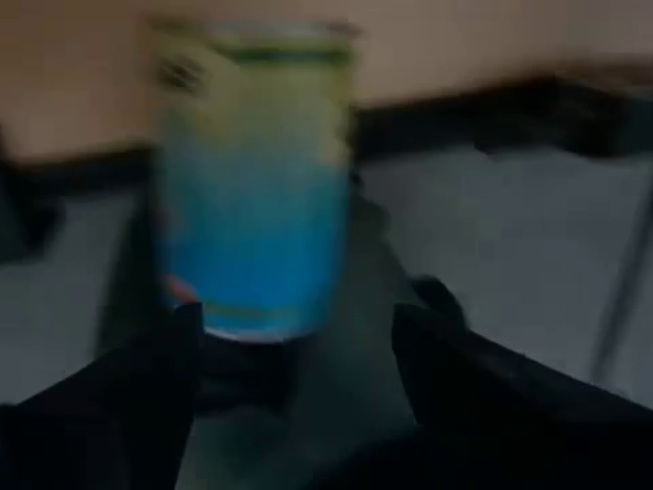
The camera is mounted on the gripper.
In the wrist camera view, aligning the jaws with the can takes a move of 13 mm left and 59 mm up.
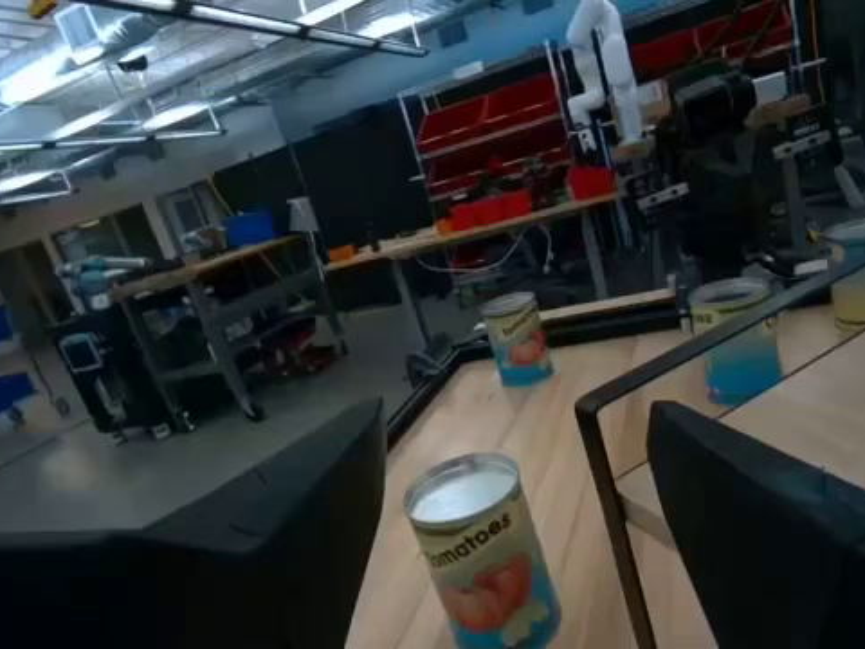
In the wrist camera view, aligning the jaws with the can at <467, 511> takes a move of 16 mm left and 137 mm down.
